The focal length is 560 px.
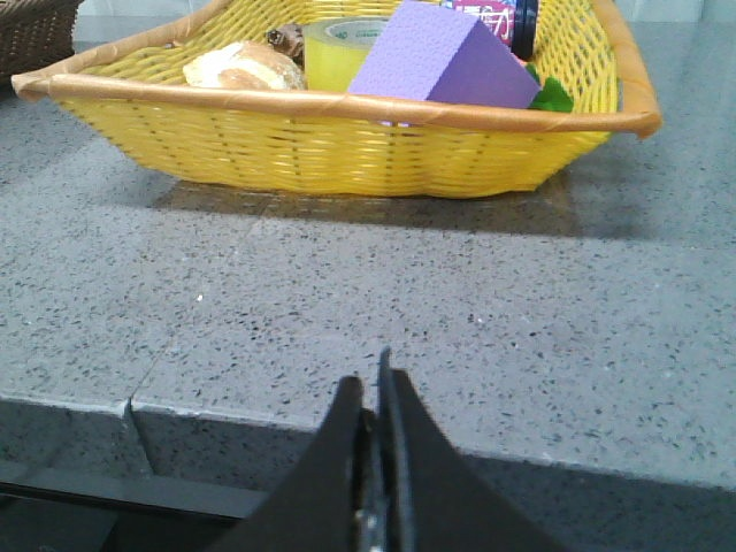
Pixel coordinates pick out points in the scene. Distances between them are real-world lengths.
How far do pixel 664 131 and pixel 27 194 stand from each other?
39.4cm

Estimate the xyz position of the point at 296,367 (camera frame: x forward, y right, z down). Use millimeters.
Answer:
(202, -24, 37)

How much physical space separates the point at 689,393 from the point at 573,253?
0.085 meters

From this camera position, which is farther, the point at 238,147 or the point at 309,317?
the point at 238,147

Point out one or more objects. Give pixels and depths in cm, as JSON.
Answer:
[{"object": "bread roll", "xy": [244, 68], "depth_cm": 32.8}, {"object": "purple block", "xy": [442, 63], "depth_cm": 25.4}]

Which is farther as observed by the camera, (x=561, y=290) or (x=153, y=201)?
(x=153, y=201)

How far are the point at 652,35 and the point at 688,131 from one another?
0.943ft

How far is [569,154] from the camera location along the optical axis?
256mm

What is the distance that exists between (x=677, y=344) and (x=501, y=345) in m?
0.063

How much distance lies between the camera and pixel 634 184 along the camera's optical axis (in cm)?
31.3

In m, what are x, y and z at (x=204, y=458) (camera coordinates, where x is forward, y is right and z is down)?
(0.195, -0.055, 0.067)

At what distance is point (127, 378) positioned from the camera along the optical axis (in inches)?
7.86

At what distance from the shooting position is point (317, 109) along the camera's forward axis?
24.3 centimetres

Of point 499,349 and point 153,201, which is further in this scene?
point 153,201

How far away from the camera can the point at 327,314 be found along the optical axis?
8.90 inches

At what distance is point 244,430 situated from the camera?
0.606 feet

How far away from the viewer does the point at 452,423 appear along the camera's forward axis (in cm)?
17.9

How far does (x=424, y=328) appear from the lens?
217 mm
